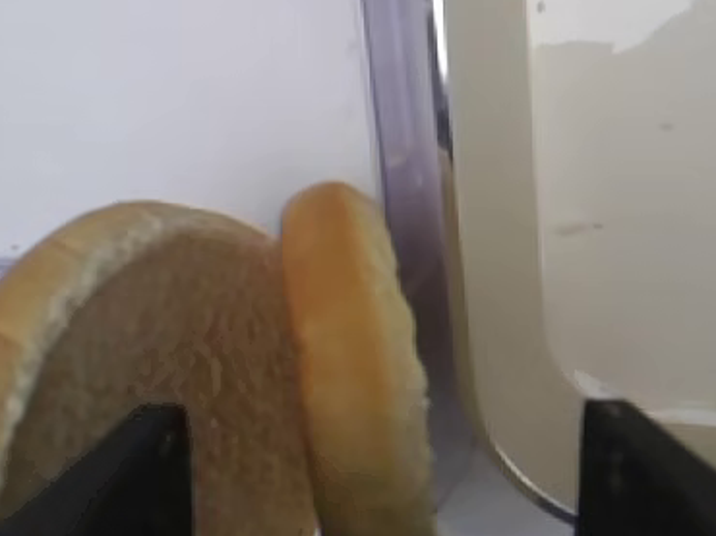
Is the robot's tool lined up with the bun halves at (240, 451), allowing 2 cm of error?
No.
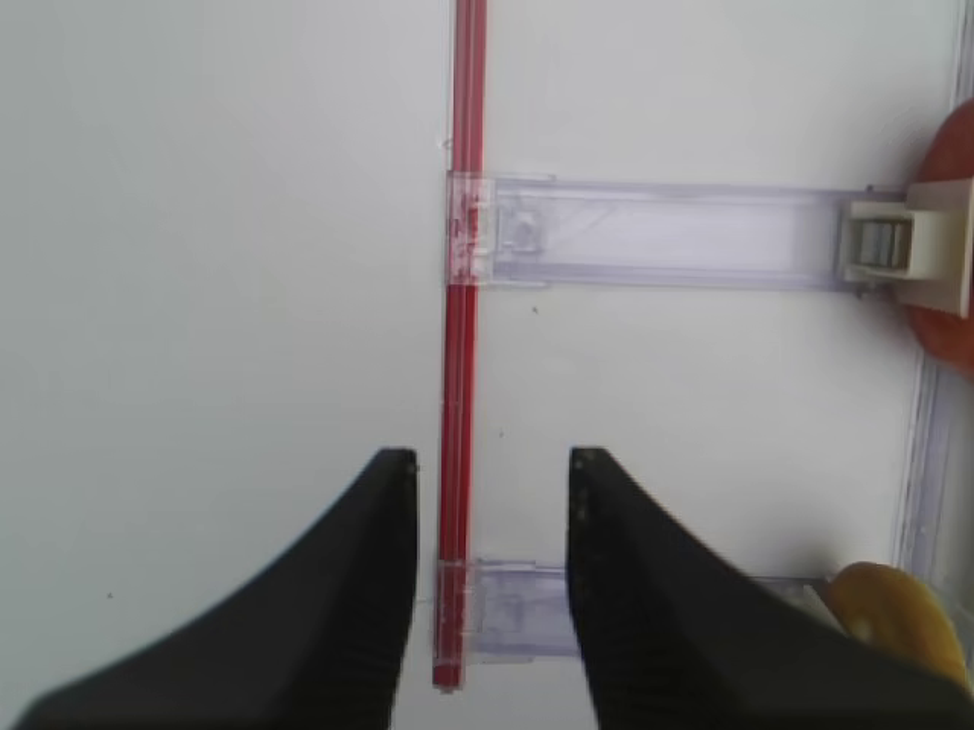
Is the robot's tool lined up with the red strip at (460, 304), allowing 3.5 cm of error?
Yes.
